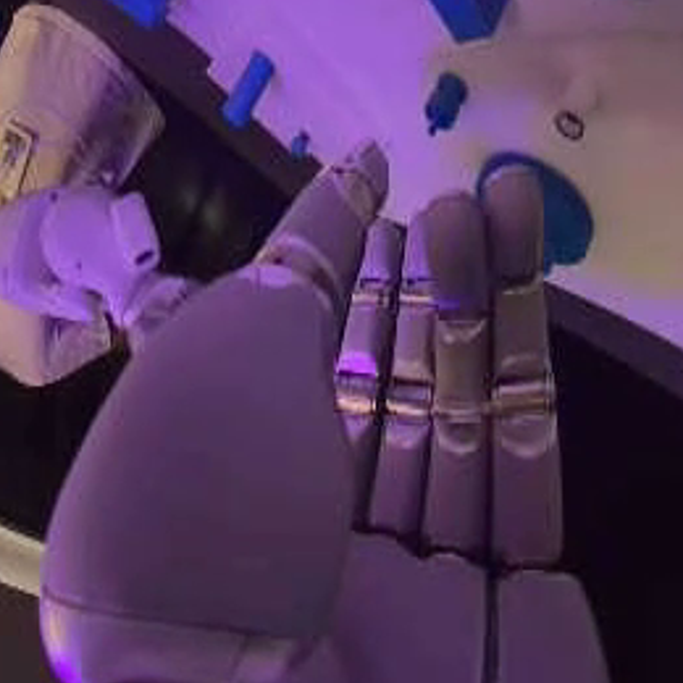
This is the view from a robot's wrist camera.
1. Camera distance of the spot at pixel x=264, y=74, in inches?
7.0 inches
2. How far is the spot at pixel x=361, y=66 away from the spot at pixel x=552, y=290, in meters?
0.185 meters
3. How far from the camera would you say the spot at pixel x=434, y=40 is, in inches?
4.3 inches
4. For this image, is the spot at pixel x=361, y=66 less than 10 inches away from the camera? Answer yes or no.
yes
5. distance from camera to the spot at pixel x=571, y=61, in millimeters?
77 millimeters
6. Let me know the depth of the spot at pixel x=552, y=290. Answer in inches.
9.3 inches
